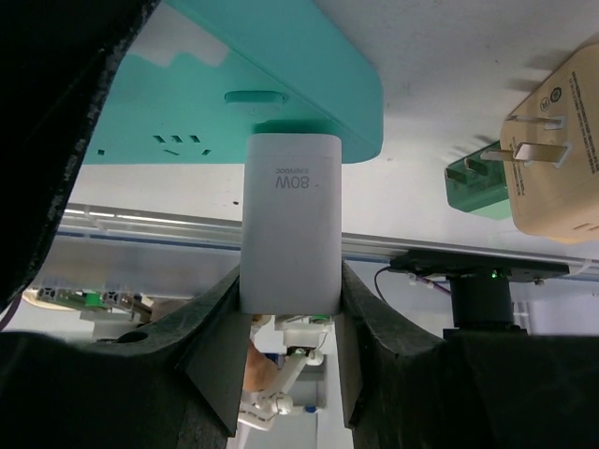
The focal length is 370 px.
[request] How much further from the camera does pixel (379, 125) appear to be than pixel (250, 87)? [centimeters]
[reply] 3.9 cm
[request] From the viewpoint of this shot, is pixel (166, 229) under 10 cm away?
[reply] no
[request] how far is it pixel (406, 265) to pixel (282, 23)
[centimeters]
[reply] 34.3 cm
